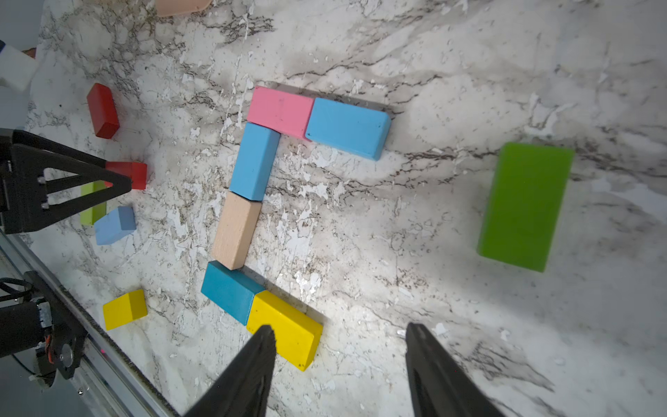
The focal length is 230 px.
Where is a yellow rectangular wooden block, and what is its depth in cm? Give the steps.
Location: (297, 330)
Opposite edges: (251, 309), (315, 350)
Size in pixels = √((315 - 251)² + (350 - 309)²) = 76 px
True size ≈ 6.1 cm
Distance = focal length · true size / size in pixels = 230 · 6.1 / 76 = 18.5 cm
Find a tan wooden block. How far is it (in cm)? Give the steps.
Location: (239, 214)
Opposite edges: (224, 265), (244, 198)
Size in pixels = √((244 - 224)² + (265 - 198)²) = 70 px
True size ≈ 6.0 cm
Distance = focal length · true size / size in pixels = 230 · 6.0 / 70 = 19.7 cm
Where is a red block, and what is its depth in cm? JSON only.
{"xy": [100, 100], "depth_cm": 29.8}
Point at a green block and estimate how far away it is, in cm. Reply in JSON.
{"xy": [533, 168], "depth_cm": 12.2}
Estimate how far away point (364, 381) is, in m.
0.170
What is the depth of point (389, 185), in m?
0.165
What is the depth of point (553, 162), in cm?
11.9
